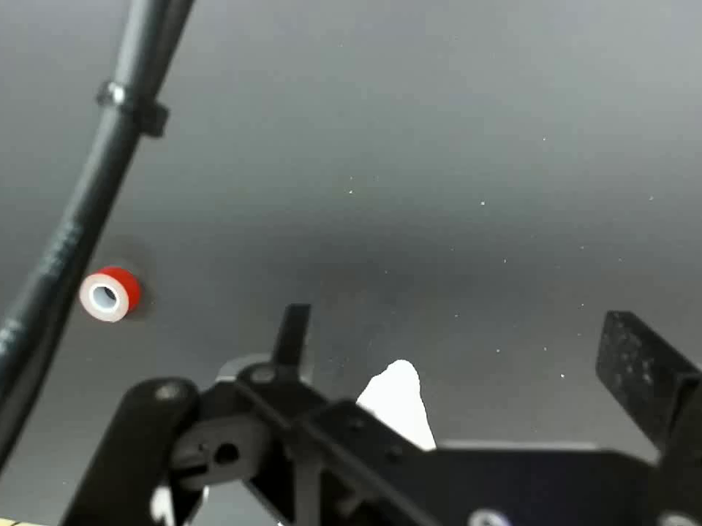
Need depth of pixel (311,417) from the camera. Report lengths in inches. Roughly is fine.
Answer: The depth is 4 in.
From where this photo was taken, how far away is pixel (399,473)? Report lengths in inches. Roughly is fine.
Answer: Somewhere near 3 in.
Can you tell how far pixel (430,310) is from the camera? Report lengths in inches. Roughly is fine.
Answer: Somewhere near 21 in.
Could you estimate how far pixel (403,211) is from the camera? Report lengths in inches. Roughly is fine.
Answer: I'd say 20 in.
